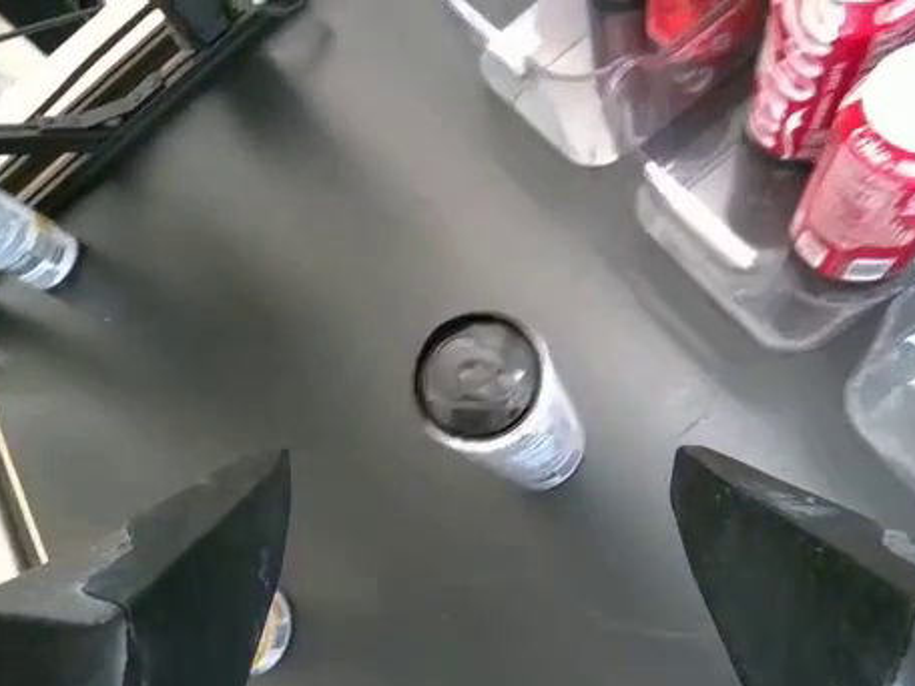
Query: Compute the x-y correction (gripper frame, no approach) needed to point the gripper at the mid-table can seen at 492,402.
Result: Right 0.018 m and down 0.048 m.
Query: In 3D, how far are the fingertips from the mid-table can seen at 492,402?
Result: About 0.149 m.
